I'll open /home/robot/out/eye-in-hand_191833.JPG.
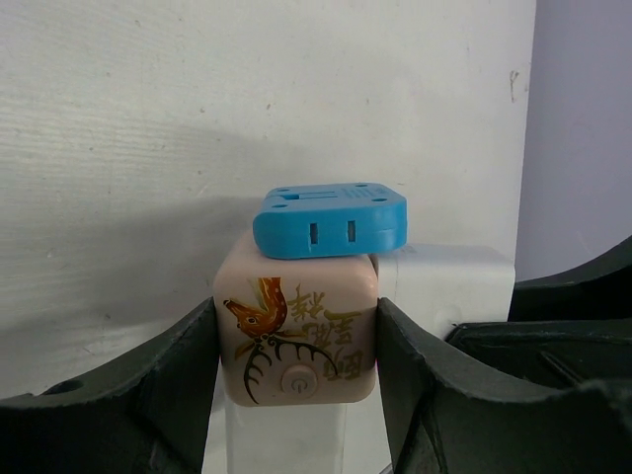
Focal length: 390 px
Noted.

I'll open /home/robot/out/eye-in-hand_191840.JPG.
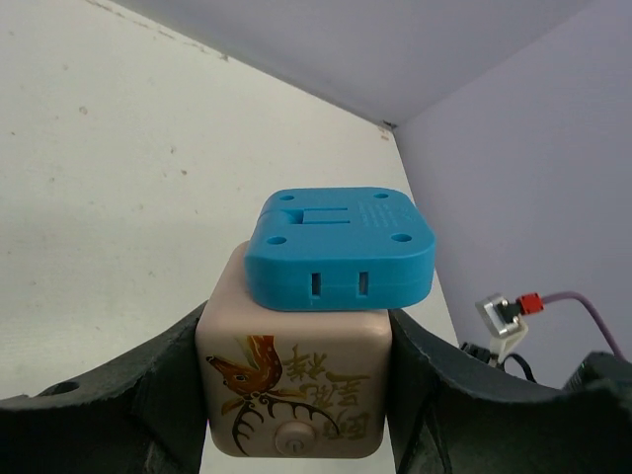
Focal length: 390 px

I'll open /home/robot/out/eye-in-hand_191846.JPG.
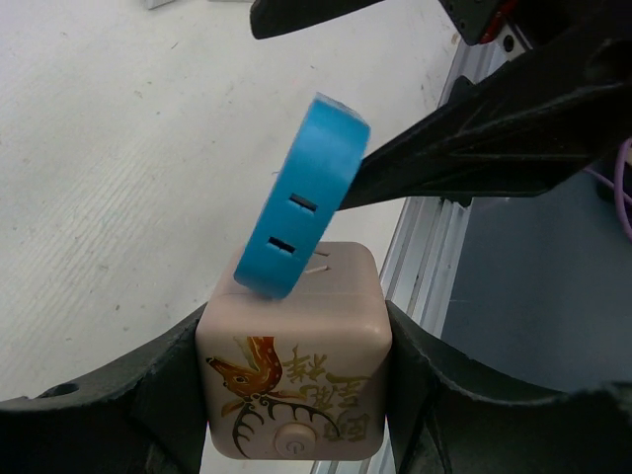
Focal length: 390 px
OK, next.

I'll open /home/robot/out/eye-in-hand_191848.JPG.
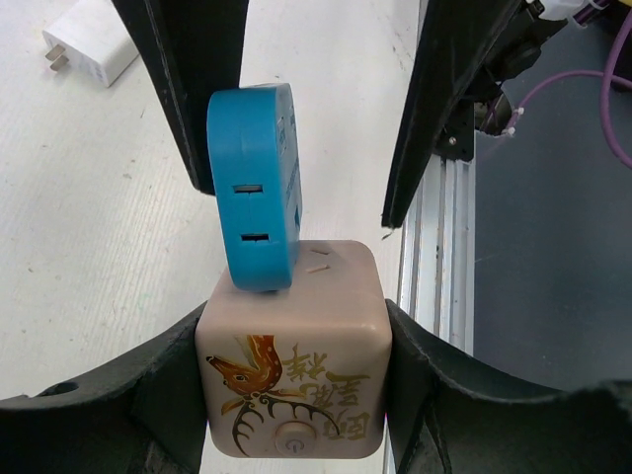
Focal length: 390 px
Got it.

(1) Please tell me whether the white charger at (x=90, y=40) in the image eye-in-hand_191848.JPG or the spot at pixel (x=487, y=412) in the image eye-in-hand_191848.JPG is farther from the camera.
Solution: white charger at (x=90, y=40) in the image eye-in-hand_191848.JPG
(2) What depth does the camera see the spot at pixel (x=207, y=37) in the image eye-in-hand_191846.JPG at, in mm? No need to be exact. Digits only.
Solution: 357
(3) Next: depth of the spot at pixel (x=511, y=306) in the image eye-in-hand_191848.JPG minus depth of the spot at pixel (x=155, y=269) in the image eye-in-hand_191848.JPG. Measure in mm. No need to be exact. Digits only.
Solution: 116
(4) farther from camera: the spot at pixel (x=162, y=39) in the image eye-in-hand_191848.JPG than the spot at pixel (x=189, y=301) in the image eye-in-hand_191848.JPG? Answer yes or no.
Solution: no
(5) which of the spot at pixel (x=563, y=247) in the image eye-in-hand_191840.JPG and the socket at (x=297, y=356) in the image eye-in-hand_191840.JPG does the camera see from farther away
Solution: spot at pixel (x=563, y=247) in the image eye-in-hand_191840.JPG
